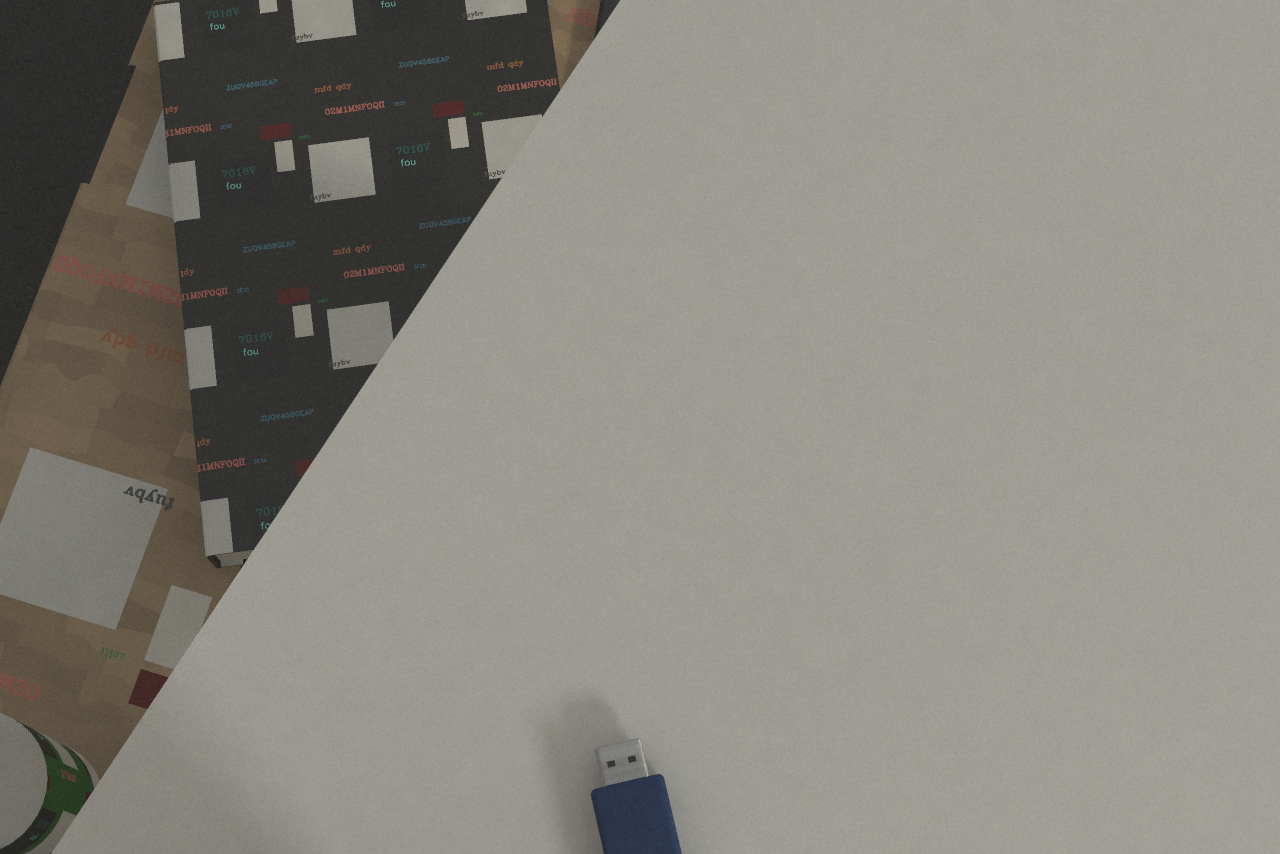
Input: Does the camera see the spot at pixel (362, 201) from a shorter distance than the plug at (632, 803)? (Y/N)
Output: N.
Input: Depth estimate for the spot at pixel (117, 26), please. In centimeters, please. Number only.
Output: 164.0
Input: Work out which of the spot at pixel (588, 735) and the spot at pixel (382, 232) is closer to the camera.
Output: spot at pixel (588, 735)
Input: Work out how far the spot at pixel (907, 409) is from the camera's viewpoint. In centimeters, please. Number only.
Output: 40.1
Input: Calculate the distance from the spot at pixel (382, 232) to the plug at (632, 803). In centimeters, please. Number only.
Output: 55.5
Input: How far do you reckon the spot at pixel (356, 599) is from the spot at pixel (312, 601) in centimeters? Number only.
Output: 0.8
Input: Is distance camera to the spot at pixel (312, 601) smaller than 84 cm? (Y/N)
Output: Y.
